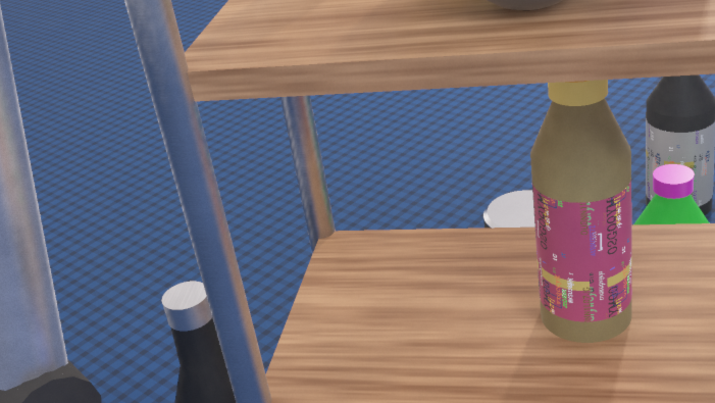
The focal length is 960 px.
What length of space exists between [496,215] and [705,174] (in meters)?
0.217

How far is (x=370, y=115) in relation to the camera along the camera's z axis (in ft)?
4.363

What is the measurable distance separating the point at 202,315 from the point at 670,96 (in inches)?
22.00

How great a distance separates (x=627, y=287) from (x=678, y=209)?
225 mm

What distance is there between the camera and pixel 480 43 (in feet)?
1.360

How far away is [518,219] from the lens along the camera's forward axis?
99.0 centimetres

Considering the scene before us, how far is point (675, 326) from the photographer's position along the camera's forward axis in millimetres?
543

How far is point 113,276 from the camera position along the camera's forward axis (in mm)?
1075

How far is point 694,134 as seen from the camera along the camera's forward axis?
3.127 ft

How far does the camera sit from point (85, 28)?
6.034 ft

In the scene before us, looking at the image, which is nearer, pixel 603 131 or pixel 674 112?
pixel 603 131

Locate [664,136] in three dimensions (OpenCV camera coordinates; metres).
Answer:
(0.309, -0.066, 0.964)

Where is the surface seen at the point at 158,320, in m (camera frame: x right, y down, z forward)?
(-0.204, 0.123, 0.992)

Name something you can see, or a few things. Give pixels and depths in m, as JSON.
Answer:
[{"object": "bottle", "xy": [582, 214], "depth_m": 0.499}]

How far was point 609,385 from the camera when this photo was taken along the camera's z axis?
512 millimetres

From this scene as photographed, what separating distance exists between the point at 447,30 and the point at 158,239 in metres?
0.759

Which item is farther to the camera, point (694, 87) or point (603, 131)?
point (694, 87)
